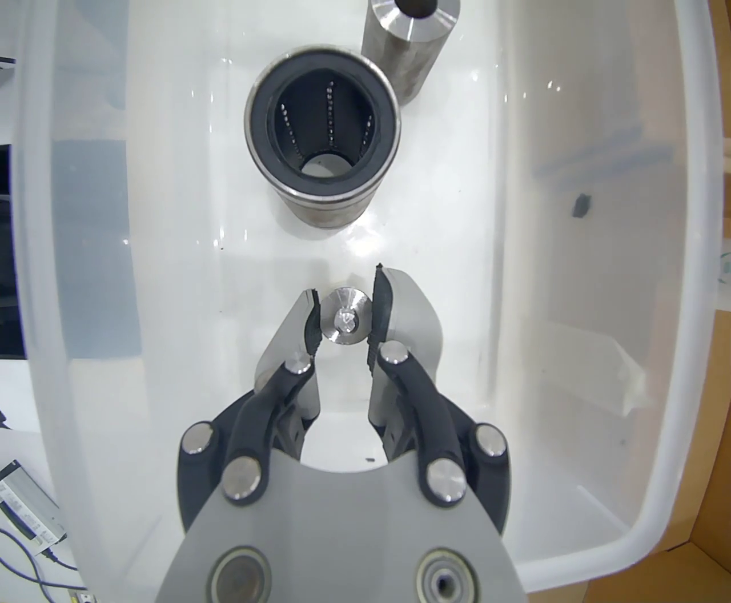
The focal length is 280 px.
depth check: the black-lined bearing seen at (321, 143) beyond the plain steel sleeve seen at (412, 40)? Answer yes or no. Yes.
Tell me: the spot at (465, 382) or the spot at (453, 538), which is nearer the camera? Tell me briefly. Should be the spot at (453, 538).
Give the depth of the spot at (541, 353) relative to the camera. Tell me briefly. Approximately 141 mm.
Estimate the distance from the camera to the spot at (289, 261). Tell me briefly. Depth: 160 mm.
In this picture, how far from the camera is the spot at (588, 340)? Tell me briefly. Estimated at 112 mm.
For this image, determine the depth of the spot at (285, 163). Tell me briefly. Roughly 90 mm.
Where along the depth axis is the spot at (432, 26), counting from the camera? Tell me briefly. Roughly 103 mm.
